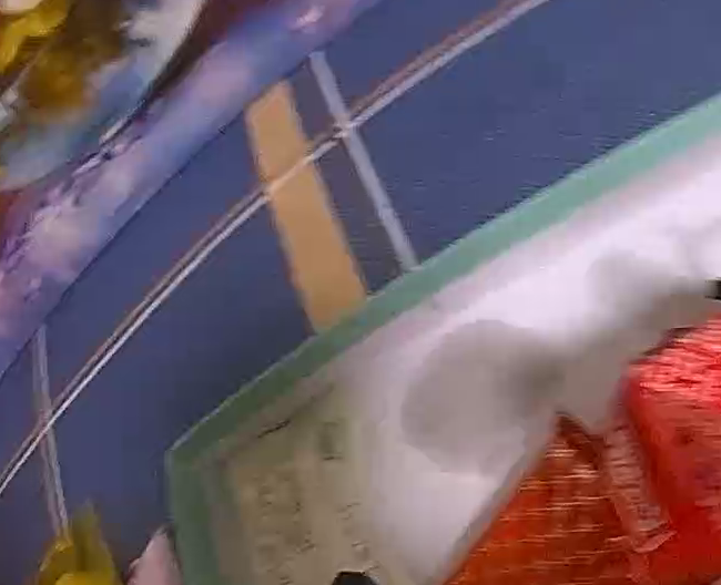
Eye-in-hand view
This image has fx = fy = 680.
Q: How much is the distance from the surface at <596, 50> to the surface at <141, 62>? Tell me briefly.
A: ~214 mm
Q: How far is it from the surface at <454, 309> over to the surface at <528, 229>? Tell me briefly.
A: Roughly 38 mm.
Q: Tell me whether the surface at <141, 62> is closer to the camera than the surface at <596, 50>. Reply YES or NO.
A: NO.
Q: Distance from the surface at <339, 265> to the surface at <707, 9>? Answer in a sentence.
A: It comes to 172 mm.
Q: Is the surface at <339, 265> further away from the camera than the surface at <252, 524>? Reply YES or NO.
A: YES.
Q: From where this photo was taken, how far away is the surface at <707, 9>? Tell me briefly.
A: 218 mm, roughly.
Q: How far away from the viewer does the surface at <454, 309> sit? Answer in a sentence.
A: It's roughly 222 mm from the lens.
